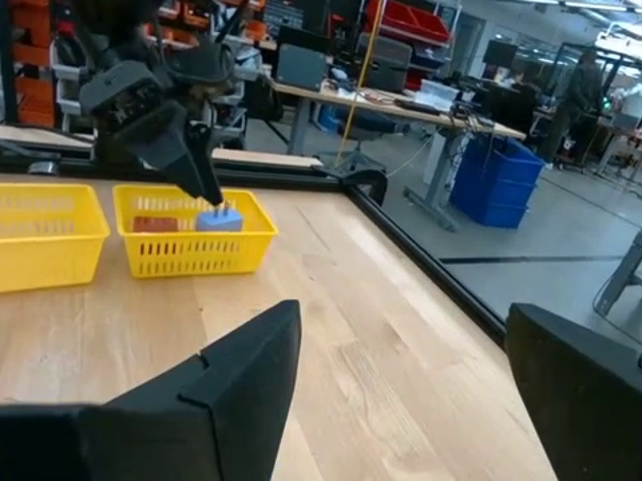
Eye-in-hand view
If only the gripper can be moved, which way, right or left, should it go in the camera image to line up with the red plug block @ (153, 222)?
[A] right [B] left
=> [B]
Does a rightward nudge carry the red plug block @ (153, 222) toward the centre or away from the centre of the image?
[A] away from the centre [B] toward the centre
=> [B]
